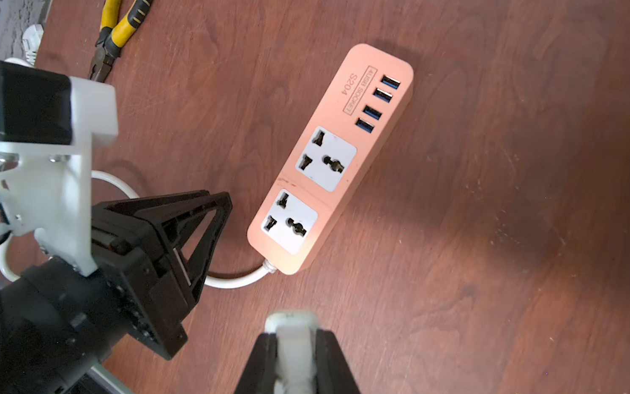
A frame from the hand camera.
(1) is the white plug at pixel <292, 334> closer than 4cm to the camera
A. Yes
B. No
Solution: B.
(2) is the spot at <440, 262> closer than 27cm to the camera
A. No
B. Yes
Solution: B.
(3) is the spot at <203, 335> closer than 20cm to the camera
A. Yes
B. No
Solution: B.
(4) is the spot at <590, 134> closer than 42cm to the camera
A. No
B. Yes
Solution: B.
(5) is the spot at <437, 346> closer than 10cm to the camera
A. No
B. Yes
Solution: A.
